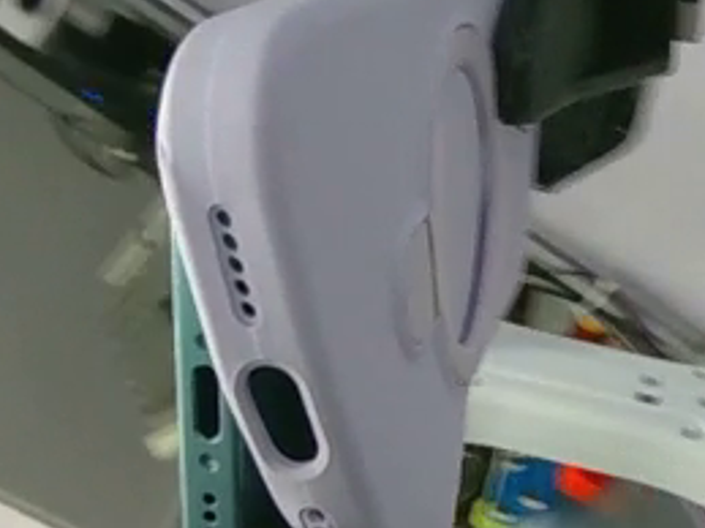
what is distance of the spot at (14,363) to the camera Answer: approx. 231.2 centimeters
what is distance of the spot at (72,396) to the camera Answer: approx. 232.2 centimeters
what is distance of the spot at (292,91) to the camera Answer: approx. 11.8 centimeters
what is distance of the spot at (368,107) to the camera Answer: approx. 13.1 centimeters
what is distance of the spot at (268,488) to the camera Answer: approx. 12.5 centimeters
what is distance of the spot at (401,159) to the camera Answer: approx. 13.8 centimeters
